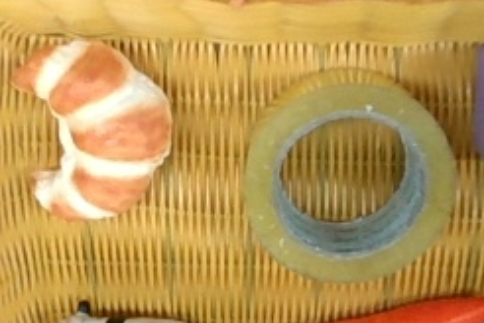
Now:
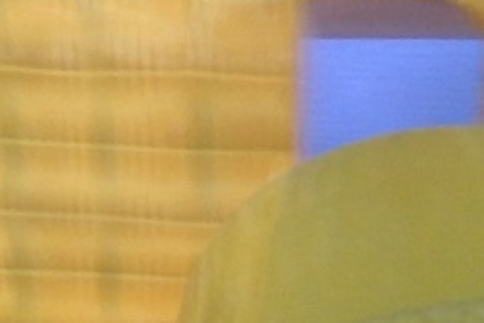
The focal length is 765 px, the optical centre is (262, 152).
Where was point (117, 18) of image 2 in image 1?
[341, 64]
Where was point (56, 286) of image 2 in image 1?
[278, 276]
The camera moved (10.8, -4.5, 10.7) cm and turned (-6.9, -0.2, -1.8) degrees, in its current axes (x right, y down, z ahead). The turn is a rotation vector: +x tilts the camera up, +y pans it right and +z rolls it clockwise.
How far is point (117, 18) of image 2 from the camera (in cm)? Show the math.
Same point in image 1: (341, 64)
Lens distortion: small
Corrected for the turn = (341, 64) rotated by (6.9, 0.2, 1.8) degrees = (350, -29)
Disparity in x = 350 − 117 = 233 px
Pixels from centre = 350 − 262 = 88 px
Depth = (focal length × move right − pixels from centre × move ahead) / disparity = (765 × 10.8 − 88 × 10.7) / 233 = (8262 − 941.6) / 233 = 7320.4 / 233 = 31.4 cm
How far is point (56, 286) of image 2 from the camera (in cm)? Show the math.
Same point in image 1: (278, 276)
Lens distortion: small
Corrected for the turn = (278, 276) rotated by (6.9, 0.2, 1.8) degrees = (278, 183)
Disparity in x = 278 − 56 = 222 px
Pixels from centre = 278 − 262 = 16 px
Depth = (focal length × move right − pixels from centre × move ahead) / disparity = (765 × 10.8 − 16 × 10.7) / 222 = (8262 − 171.2) / 222 = 8090.8 / 222 = 36.4 cm
